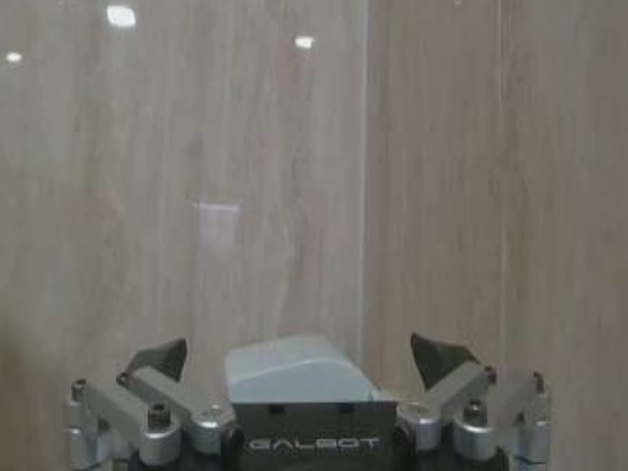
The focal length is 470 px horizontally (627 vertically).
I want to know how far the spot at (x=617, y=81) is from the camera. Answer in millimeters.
Estimated at 222mm.

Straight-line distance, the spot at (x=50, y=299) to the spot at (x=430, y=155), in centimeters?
Close to 36.3cm.

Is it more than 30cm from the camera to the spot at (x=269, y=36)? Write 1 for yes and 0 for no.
1

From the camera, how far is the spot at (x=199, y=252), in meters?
The spot at (x=199, y=252) sits about 0.459m away.

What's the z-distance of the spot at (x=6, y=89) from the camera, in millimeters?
Roughly 443mm from the viewpoint.

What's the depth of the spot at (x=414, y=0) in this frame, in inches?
It's 17.8in away.

